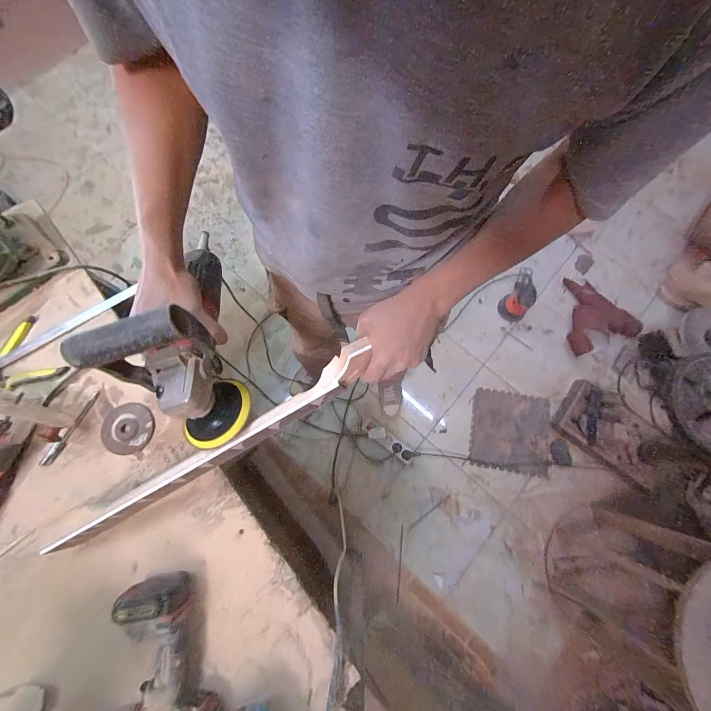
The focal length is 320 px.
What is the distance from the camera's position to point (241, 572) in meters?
0.505

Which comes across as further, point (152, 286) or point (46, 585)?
point (46, 585)

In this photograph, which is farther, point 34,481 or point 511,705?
point 511,705

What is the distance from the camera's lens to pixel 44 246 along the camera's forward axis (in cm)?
61.1

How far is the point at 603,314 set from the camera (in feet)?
4.422

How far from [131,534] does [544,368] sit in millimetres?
1427

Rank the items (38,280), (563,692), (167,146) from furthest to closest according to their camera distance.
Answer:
1. (563,692)
2. (38,280)
3. (167,146)

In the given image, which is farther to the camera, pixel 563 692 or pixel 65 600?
pixel 563 692

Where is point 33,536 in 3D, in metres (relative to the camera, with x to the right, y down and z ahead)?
(-0.527, 0.296, 0.519)

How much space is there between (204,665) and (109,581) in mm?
198

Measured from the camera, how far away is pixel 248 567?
506mm

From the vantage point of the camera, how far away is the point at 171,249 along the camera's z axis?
367 mm

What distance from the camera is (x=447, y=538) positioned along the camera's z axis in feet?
3.818

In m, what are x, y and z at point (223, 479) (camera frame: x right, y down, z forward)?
(-0.226, 0.213, 0.541)

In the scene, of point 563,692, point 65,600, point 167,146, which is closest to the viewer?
point 167,146

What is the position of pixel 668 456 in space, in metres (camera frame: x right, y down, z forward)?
(1.113, 0.359, 1.126)

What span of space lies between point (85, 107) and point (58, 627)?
2.092 meters

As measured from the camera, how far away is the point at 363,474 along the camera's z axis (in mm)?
1197

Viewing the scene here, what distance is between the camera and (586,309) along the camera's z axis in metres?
1.372

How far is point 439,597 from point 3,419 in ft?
4.214

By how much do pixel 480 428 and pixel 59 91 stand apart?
2464mm

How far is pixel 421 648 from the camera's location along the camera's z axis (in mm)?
1053

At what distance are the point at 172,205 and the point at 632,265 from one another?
1870 millimetres
